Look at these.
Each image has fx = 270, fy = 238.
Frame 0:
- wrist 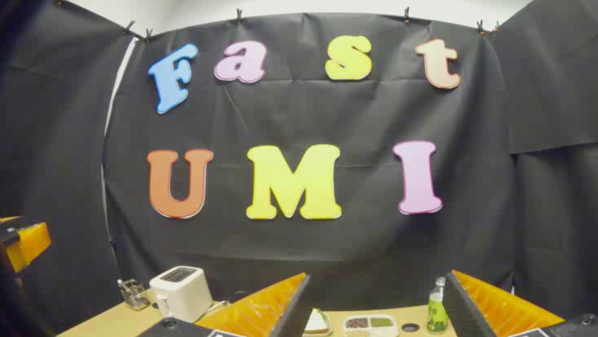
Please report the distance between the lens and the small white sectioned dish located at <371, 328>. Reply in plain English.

Looks like 619 mm.

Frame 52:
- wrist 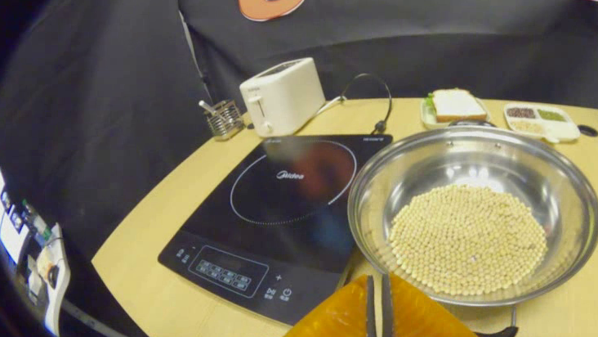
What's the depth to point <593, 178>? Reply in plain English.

211 mm or so.

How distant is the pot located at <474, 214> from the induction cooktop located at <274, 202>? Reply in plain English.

It's about 254 mm.

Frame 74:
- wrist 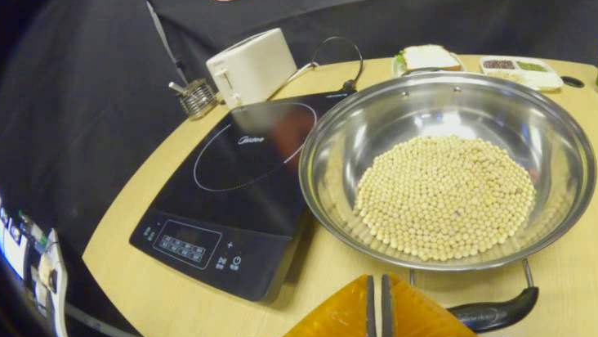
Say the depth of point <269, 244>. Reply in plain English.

I'd say 221 mm.

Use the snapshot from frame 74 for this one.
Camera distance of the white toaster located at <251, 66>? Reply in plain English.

Estimated at 536 mm.

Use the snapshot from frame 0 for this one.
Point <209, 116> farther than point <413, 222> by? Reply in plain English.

Roughly 167 mm farther from the camera.

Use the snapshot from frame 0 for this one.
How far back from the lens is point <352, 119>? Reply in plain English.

It's roughly 1019 mm from the lens.

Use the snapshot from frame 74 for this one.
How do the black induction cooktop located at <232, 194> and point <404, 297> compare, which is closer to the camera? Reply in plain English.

Point <404, 297> is closer to the camera.

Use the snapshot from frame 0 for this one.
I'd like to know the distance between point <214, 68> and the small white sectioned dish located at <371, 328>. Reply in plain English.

Around 1291 mm, point to point.

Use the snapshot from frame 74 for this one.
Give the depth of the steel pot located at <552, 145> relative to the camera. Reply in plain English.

Maybe 167 mm.

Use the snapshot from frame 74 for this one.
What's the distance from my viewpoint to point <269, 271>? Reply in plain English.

Roughly 201 mm.

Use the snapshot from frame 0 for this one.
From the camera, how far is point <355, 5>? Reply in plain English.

Approximately 1160 mm.

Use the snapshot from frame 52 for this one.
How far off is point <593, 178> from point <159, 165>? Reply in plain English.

Just about 1321 mm.

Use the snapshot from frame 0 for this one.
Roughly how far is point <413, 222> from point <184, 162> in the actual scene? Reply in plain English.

Around 952 mm.

